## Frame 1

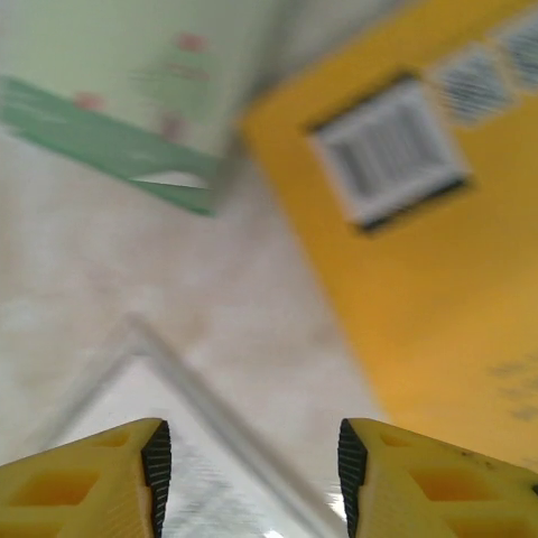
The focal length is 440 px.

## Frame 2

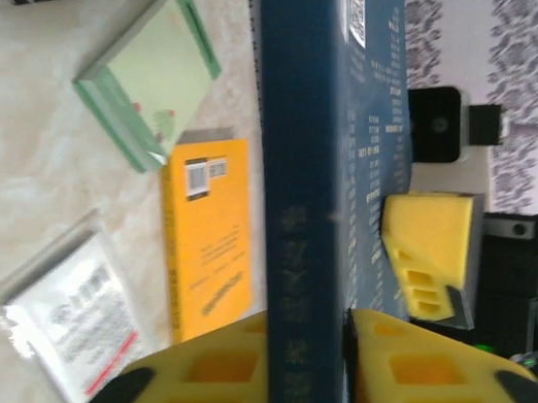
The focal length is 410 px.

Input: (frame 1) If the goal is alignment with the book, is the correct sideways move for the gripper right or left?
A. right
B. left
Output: B. left
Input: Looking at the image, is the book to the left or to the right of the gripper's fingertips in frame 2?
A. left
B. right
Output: A. left
